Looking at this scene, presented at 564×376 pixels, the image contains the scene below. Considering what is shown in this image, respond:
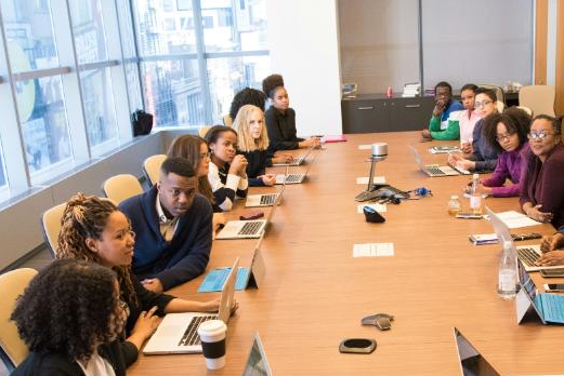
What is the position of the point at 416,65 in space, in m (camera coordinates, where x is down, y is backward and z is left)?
(-1.75, -9.95, -1.92)

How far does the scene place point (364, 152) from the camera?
6.73 m

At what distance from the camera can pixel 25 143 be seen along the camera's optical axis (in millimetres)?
7326

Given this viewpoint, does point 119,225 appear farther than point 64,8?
No

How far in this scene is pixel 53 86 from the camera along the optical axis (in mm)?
8178

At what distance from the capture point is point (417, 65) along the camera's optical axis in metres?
9.94

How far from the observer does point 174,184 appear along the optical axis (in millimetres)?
3504

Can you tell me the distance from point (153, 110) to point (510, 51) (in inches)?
208

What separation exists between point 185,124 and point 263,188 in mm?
5428

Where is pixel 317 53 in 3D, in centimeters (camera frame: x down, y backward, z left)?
(-180, -952, -50)

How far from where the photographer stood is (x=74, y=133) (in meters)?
8.48

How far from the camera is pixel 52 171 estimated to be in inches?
311

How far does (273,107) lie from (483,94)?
216cm

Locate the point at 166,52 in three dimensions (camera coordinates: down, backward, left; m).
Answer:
(-1.96, -10.59, 1.65)

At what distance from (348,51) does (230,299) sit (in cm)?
786

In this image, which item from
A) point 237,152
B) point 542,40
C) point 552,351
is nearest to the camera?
point 552,351

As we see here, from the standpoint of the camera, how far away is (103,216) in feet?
8.60

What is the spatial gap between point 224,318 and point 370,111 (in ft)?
24.2

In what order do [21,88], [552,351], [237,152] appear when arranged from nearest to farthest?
[552,351] < [237,152] < [21,88]

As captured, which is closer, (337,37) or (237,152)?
(237,152)

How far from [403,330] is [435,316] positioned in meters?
0.19

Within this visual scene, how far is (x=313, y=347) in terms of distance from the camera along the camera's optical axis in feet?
8.22

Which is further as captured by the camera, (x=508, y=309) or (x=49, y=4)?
(x=49, y=4)
